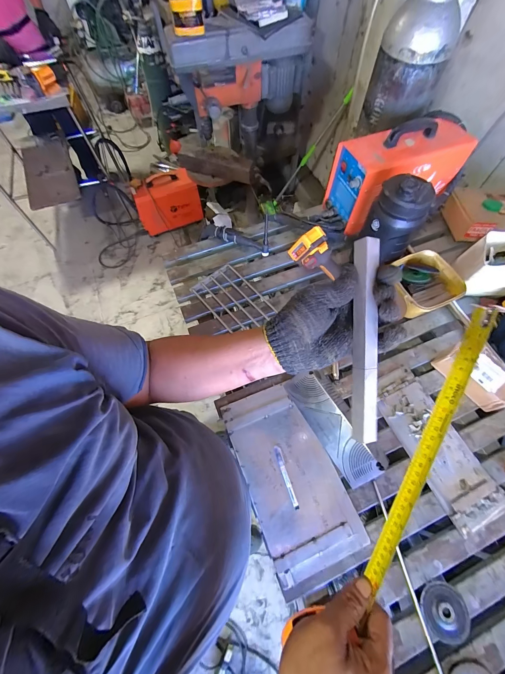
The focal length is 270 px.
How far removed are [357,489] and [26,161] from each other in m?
2.641

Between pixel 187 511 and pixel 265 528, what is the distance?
0.334m

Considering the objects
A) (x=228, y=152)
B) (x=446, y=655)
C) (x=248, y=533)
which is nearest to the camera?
(x=248, y=533)

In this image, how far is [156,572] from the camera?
0.271 meters

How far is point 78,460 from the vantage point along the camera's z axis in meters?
0.235

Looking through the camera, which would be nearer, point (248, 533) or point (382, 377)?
point (248, 533)

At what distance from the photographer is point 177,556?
0.298 metres

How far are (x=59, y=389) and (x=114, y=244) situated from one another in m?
2.123

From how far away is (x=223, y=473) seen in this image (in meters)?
0.406

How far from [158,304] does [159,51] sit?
1.703m

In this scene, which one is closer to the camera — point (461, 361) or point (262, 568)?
point (461, 361)

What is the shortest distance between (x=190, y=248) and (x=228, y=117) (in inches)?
52.08

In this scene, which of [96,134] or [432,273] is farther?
[96,134]

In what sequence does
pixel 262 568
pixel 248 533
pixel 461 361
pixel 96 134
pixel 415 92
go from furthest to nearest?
pixel 96 134 > pixel 262 568 > pixel 415 92 > pixel 248 533 > pixel 461 361

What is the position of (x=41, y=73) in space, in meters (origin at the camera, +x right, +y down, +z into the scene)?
(-1.015, -1.263, 1.311)

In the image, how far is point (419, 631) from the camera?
51.6 cm

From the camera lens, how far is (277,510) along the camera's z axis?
0.594m

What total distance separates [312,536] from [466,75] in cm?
156.9

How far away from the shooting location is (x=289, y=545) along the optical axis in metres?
0.565

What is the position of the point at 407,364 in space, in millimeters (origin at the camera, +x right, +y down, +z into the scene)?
(420, 75, 741)

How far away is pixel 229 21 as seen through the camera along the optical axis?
3.528 ft

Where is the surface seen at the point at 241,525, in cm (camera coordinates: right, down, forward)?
(-1.7, 27.9, 40.4)

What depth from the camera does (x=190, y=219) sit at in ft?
6.770
